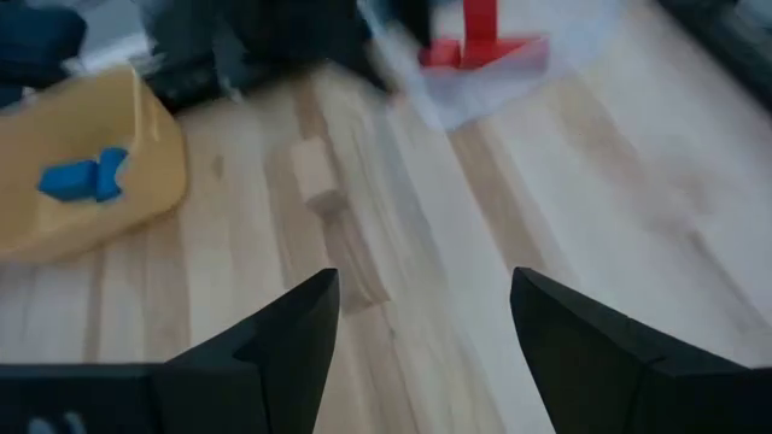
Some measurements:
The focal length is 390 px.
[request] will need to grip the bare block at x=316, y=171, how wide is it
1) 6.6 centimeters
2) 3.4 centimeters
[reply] 2) 3.4 centimeters
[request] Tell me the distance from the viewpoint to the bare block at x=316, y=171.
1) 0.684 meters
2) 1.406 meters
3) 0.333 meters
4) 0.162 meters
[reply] 3) 0.333 meters
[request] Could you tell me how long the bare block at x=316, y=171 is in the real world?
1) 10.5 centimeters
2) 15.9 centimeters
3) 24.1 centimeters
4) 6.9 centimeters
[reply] 4) 6.9 centimeters
